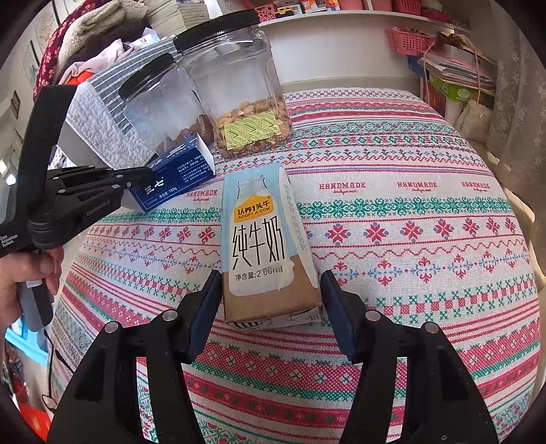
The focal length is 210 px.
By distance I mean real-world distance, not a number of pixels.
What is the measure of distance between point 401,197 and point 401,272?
65 mm

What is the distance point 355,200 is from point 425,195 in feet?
0.21

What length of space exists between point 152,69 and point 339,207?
0.26 metres

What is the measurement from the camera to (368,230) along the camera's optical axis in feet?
0.46

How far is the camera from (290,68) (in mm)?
834

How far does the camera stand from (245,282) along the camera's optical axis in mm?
105

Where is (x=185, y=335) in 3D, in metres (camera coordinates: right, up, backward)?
(-0.033, -0.042, -0.067)

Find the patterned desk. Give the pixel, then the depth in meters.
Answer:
[410, 239], 0.125 meters

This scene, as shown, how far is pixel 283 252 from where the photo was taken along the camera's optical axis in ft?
0.36

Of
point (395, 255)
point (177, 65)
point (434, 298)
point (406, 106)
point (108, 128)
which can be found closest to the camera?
point (434, 298)

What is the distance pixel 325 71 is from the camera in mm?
814

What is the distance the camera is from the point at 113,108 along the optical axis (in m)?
0.36

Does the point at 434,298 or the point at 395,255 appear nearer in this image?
the point at 434,298

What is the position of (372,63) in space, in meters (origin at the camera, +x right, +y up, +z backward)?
(0.474, 0.765, -0.703)

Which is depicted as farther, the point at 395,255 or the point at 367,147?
the point at 367,147

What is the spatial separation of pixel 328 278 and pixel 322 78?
3.537 ft

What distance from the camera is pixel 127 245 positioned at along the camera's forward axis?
210 millimetres

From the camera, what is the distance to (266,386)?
0.10 metres
